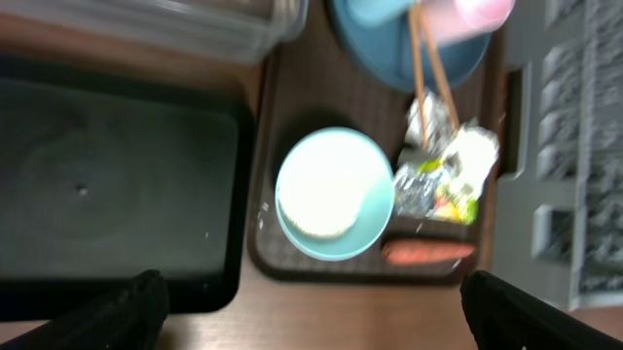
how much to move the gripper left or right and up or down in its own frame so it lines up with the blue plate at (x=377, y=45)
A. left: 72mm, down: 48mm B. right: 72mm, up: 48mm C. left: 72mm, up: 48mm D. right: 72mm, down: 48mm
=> B. right: 72mm, up: 48mm
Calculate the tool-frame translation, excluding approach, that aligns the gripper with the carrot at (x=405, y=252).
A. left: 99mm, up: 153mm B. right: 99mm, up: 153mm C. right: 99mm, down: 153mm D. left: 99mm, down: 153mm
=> C. right: 99mm, down: 153mm
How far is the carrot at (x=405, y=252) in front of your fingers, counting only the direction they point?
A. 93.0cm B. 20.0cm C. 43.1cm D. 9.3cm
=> B. 20.0cm
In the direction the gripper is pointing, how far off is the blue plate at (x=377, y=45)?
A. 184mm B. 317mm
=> B. 317mm
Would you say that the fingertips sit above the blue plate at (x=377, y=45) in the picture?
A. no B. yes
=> A. no
